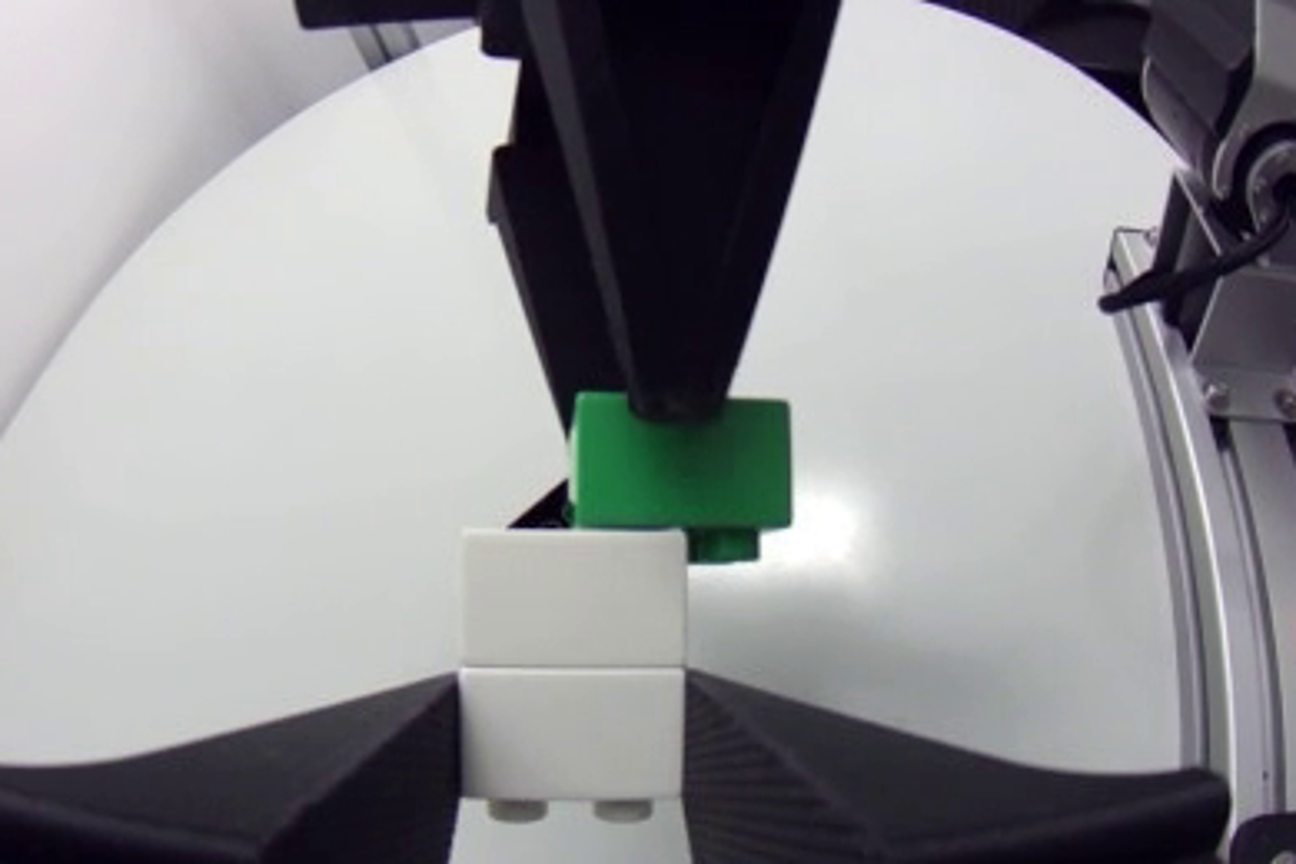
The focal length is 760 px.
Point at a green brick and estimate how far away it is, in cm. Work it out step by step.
Pixel: (682, 473)
Edges: (571, 474), (794, 484)
Size in pixels = sqrt((794 - 571)^2 + (484 - 474)^2) = 223 px
Physical size ≈ 3.3 cm
Distance = focal length * physical size / size in pixels = 760 * 3.3 / 223 = 11.2 cm
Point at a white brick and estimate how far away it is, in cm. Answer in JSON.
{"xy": [576, 649], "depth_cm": 10.4}
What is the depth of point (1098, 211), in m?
0.332
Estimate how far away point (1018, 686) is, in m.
0.225
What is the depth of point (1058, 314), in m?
0.305
